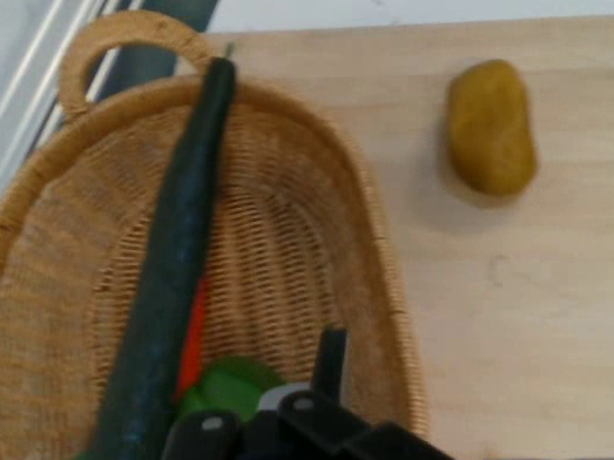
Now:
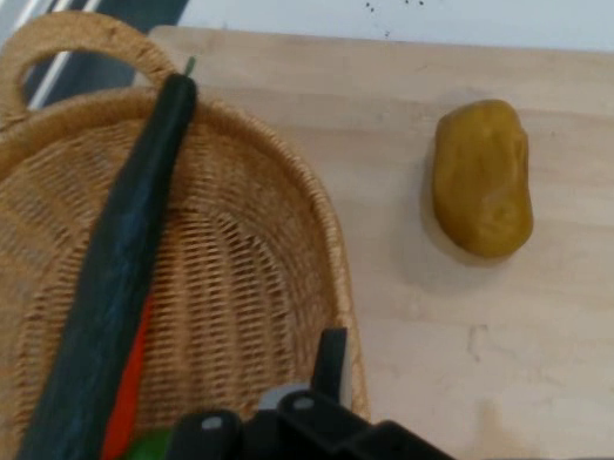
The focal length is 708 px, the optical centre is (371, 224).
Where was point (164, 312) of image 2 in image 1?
[218, 272]
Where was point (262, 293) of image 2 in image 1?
[302, 248]
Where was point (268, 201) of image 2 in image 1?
[301, 169]
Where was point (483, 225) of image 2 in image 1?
[493, 164]
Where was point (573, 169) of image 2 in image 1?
[570, 117]
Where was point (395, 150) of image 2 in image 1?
[409, 117]
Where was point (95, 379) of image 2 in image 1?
[169, 314]
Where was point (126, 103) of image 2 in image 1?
[173, 90]
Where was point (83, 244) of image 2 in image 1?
[141, 224]
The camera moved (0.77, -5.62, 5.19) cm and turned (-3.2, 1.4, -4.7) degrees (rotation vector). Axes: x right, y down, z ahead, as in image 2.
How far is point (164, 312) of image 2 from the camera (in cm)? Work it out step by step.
Same point in image 1: (218, 272)
Lens distortion: small
With the camera's turn undone = (218, 272) rotated by (3.2, -1.4, 4.7) degrees = (198, 219)
Shift in y = 219 - 312 = -93 px
Pixels from centre = 219 - 224 = -5 px
Depth = (focal length * move down - pixels from centre * move ahead) / shift = (708 * (-5.62) - (-5) * 5.19) / (-93) = (-3978.96 - (-25.95)) / (-93) = -3953.01 / (-93) = 42.5 cm
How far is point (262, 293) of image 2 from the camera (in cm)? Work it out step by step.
Same point in image 1: (302, 248)
Lens distortion: small
With the camera's turn undone = (302, 248) rotated by (3.2, -1.4, 4.7) degrees = (284, 202)
Shift in y = 202 - 293 = -91 px
Pixels from centre = 202 - 224 = -22 px
Depth = (focal length * move down - pixels from centre * move ahead) / shift = (708 * (-5.62) - (-22) * 5.19) / (-91) = (-3978.96 - (-114.18)) / (-91) = -3864.78 / (-91) = 42.5 cm
